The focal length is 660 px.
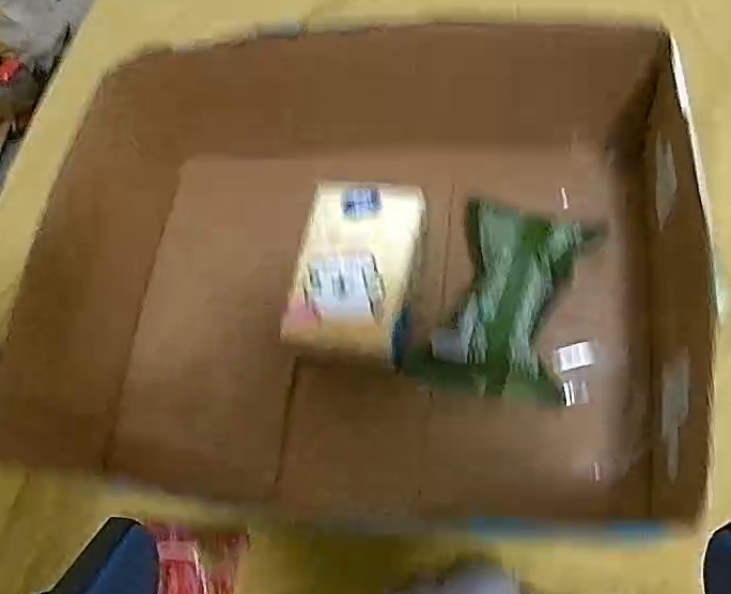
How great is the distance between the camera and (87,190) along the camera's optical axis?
1.219 ft

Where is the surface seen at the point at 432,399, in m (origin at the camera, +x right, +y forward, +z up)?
(0.036, 0.351, -0.055)

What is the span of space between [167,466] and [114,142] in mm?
202

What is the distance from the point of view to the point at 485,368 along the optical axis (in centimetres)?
30.6

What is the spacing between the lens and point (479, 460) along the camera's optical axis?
330 millimetres

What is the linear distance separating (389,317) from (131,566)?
0.796ft

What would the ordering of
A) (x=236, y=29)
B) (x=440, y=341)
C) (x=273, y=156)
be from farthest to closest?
(x=236, y=29) → (x=273, y=156) → (x=440, y=341)

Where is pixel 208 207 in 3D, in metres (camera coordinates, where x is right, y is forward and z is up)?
(-0.108, 0.443, 0.062)

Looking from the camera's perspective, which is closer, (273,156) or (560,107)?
(560,107)

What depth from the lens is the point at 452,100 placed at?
37.4 cm

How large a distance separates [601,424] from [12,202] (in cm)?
49.9

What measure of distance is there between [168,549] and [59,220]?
195mm

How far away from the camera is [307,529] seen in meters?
0.34

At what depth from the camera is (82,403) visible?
36.8 cm

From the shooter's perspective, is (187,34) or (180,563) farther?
(187,34)

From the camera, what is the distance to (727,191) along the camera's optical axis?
14.17 inches

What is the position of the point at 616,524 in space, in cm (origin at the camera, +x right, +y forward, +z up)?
(12.4, 29.9, -11.3)

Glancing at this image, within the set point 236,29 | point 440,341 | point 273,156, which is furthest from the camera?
point 236,29

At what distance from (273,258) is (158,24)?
0.31 m

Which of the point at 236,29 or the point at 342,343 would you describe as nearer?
the point at 342,343

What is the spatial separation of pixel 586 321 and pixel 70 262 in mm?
297

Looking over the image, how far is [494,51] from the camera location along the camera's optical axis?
33.3 cm

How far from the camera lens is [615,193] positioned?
14.71 inches
